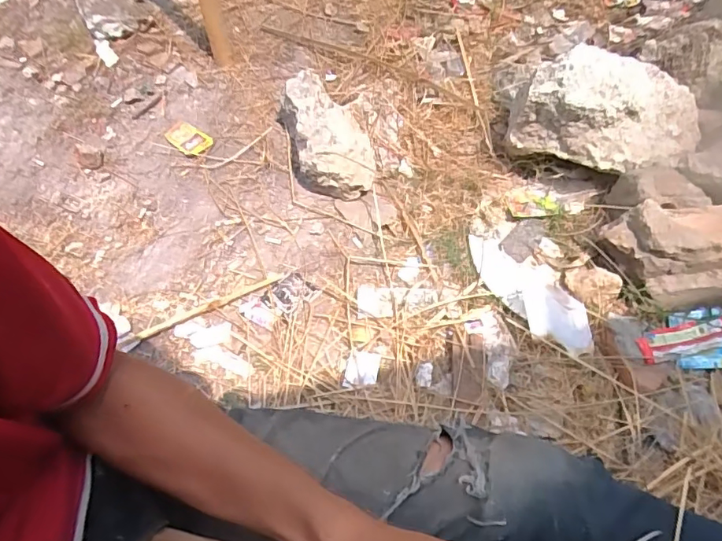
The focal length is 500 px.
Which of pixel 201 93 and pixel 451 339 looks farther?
pixel 201 93

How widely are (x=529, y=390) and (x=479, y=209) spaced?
0.381 m

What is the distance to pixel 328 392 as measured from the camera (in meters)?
0.832

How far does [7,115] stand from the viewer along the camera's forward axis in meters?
1.079

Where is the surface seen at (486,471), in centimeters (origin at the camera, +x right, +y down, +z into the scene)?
(12.7, 20.3, 50.0)

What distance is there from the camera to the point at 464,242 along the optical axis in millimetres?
1007

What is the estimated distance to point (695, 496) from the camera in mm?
750

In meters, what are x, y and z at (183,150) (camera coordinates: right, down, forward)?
(-0.387, -0.262, 1.083)

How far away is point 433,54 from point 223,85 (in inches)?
20.64

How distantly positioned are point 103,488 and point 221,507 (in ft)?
0.471

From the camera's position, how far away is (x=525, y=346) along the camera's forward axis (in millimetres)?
893

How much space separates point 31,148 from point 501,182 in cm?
100.6

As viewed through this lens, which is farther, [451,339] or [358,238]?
[358,238]

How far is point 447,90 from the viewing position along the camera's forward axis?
3.893 feet

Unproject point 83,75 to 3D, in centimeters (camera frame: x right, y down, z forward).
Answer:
(-64.5, -45.3, 115.3)

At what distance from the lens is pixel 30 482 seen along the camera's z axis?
35.2cm

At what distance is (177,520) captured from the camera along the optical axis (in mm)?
442

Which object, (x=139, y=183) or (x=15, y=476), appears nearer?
(x=15, y=476)

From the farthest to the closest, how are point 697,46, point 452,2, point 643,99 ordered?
point 452,2
point 697,46
point 643,99

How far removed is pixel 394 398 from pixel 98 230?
0.668 metres

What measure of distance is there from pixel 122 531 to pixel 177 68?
1.057 meters

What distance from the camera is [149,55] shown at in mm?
1197

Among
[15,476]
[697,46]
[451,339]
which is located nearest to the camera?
[15,476]
